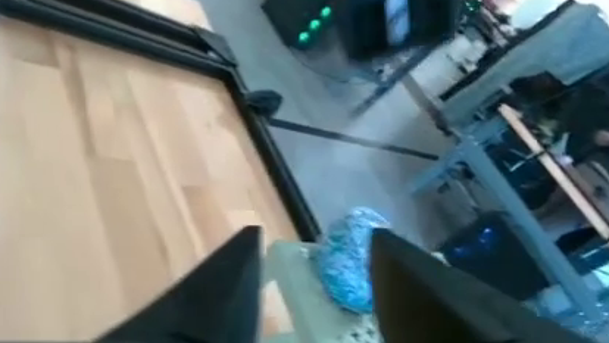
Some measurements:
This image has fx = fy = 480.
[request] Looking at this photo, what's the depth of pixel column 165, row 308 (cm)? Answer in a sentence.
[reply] I'd say 6.6 centimetres.
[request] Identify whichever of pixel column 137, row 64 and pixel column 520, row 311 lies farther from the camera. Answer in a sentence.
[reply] Pixel column 137, row 64 is further.
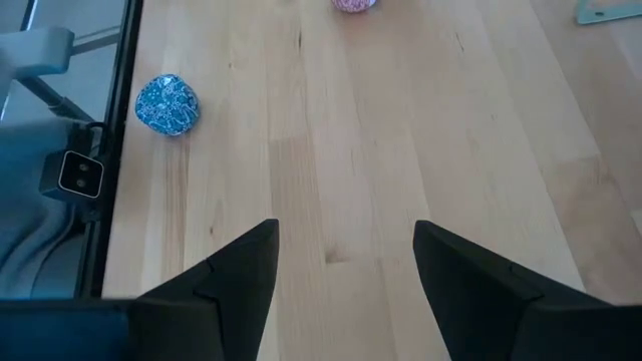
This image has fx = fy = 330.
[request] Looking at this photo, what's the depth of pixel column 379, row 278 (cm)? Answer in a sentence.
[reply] I'd say 26.8 centimetres.
